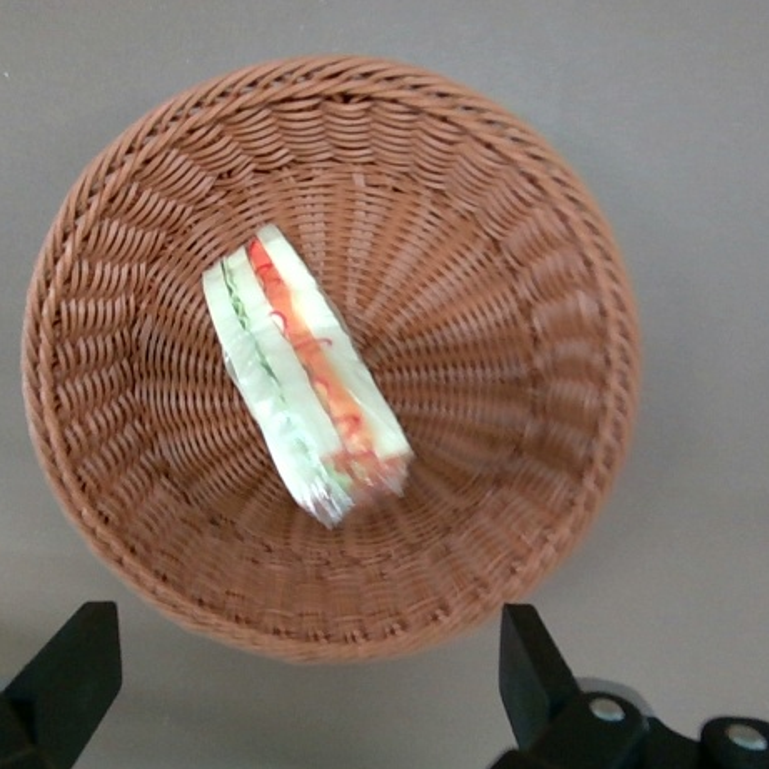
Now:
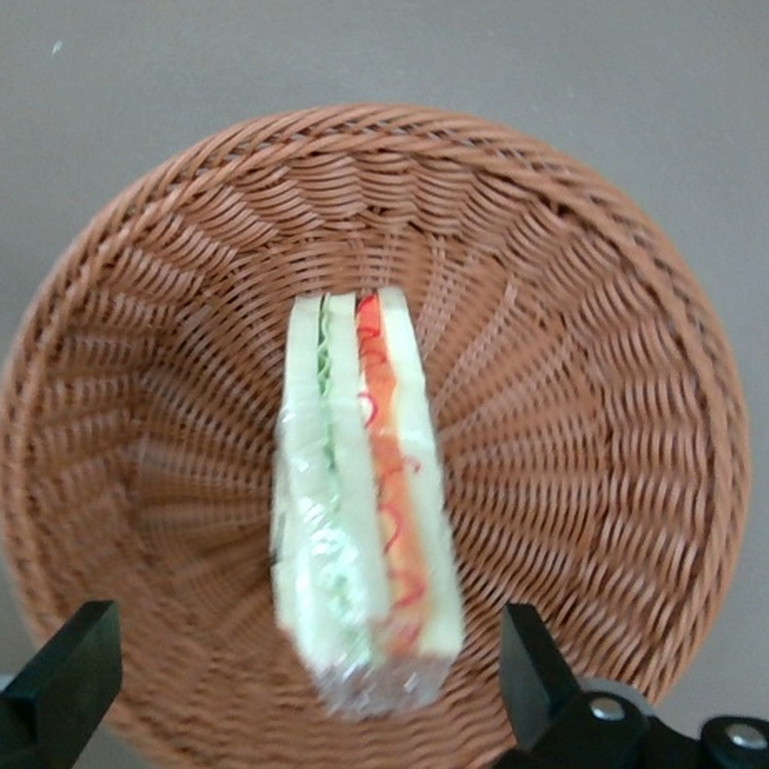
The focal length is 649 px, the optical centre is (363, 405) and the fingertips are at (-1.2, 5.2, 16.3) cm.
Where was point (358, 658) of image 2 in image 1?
[330, 484]
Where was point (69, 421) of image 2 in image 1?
[96, 447]
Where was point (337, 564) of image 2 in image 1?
[293, 431]
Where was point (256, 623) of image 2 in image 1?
[311, 527]
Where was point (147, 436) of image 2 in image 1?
[161, 432]
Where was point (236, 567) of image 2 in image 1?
[274, 493]
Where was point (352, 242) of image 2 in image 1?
[223, 209]
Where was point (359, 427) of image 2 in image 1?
[278, 337]
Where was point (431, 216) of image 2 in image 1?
[265, 156]
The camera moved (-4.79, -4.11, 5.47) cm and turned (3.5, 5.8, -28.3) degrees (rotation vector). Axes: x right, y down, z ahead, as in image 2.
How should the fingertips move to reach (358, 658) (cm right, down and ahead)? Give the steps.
Same point in image 1: (330, 484)
Lens distortion: small
Corrected for the turn = (330, 484) rotated by (-3.5, -5.8, 28.3) degrees = (222, 482)
Parallax in y = 482 - 658 = -176 px
Pixels from centre = 482 - 405 = 77 px
Depth = (focal length × move down - pixels from centre × move ahead) / parallax = (649 × (-4.11) - 77 × 5.47) / (-176) = (-2667.39 - 421.19) / (-176) = -3088.58 / (-176) = 17.5 cm
Right of the camera = (x - centre x) × depth / focal length = (358 - 363) × 17.5 / 649 = -0.1 cm
Down from the camera = (y - centre y) × depth / focal length = (658 - 405) × 17.5 / 649 = 6.8 cm
Offset = (right, down, depth) - fingertips = (-0.1, 6.8, 17.5) - (-1.2, 5.2, 16.3) = (1.1, 1.6, 1.2) cm
Between the fingers? no
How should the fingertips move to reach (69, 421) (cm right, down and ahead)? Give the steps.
Same point in image 1: (96, 447)
Lens distortion: small
Corrected for the turn = (96, 447) rotated by (-3.5, -5.8, 28.3) degrees = (21, 334)
Parallax in y = 334 - 421 = -87 px
Pixels from centre = 334 - 405 = -71 px
Depth = (focal length × move down - pixels from centre × move ahead) / parallax = (649 × (-4.11) - (-71) × 5.47) / (-87) = (-2667.39 - (-388.37)) / (-87) = -2279.02 / (-87) = 26.2 cm
Right of the camera = (x - centre x) × depth / focal length = (69 - 363) × 26.2 / 649 = -11.9 cm
Down from the camera = (y - centre y) × depth / focal length = (421 - 405) × 26.2 / 649 = 0.6 cm
Offset = (right, down, depth) - fingertips = (-11.9, 0.6, 26.2) - (-1.2, 5.2, 16.3) = (-10.7, -4.6, 9.9) cm
Between the fingers? no
